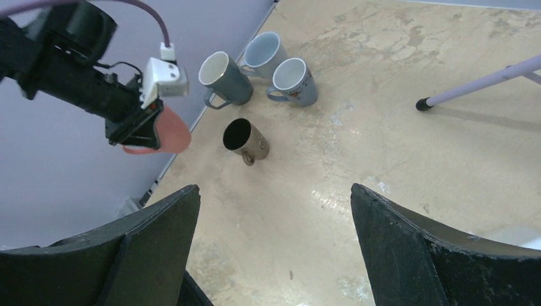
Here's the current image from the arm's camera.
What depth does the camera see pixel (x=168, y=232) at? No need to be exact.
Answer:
About 10 cm.
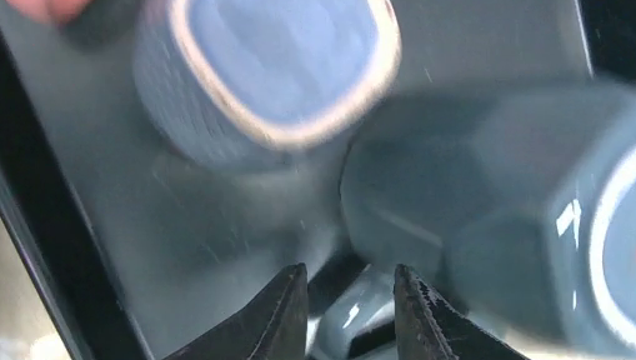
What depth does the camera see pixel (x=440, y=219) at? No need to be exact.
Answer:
About 14 cm.
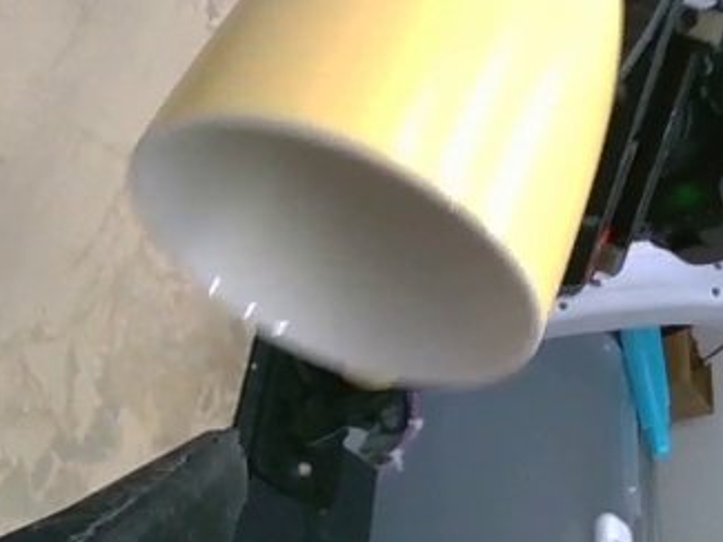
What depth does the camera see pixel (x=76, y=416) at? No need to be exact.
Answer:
About 52 cm.
